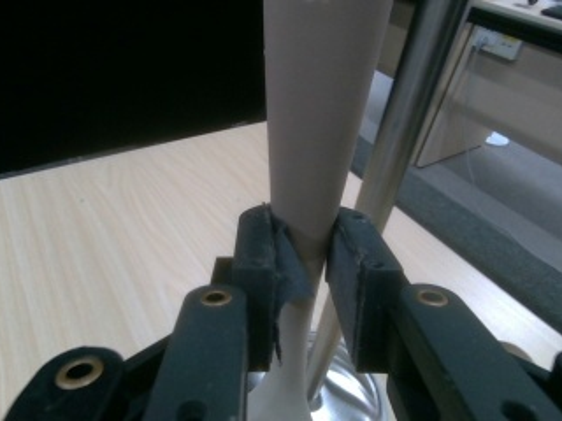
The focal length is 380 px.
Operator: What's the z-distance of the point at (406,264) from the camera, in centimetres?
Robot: roughly 49.9 cm
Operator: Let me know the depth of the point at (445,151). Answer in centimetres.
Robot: roughly 200.0 cm
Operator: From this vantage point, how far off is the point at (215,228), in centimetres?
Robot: roughly 50.4 cm
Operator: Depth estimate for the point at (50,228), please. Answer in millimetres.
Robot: roughly 463 mm
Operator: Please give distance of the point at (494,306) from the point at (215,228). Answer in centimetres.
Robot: roughly 35.7 cm
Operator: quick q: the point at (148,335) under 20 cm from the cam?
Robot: nope
